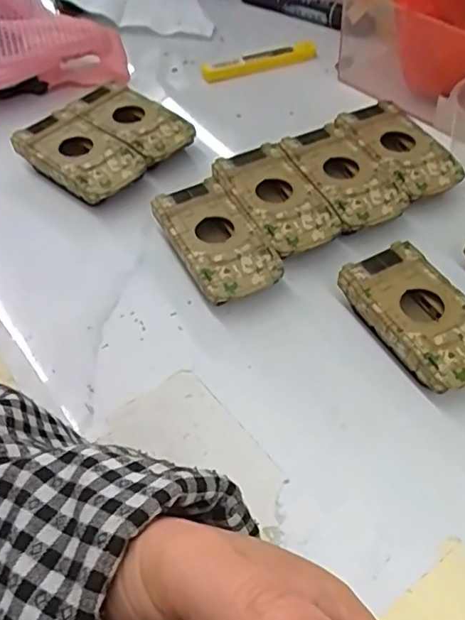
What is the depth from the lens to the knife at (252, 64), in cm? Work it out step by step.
Edges: (202, 75), (316, 49)
Physical size across the view ≈ 10.2 cm
Size in pixels = √((316 − 202)² + (75 − 49)²) = 117 px
Focal length ≈ 560 px
Depth = focal length × physical size ÷ size in pixels = 560 × 10.2 ÷ 117 = 48.8 cm
